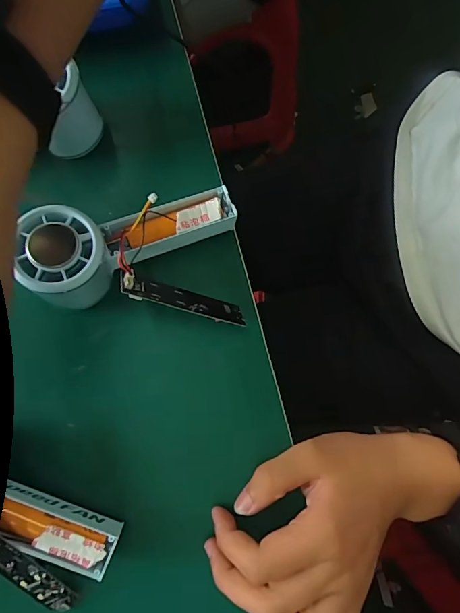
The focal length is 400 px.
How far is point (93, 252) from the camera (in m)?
0.24
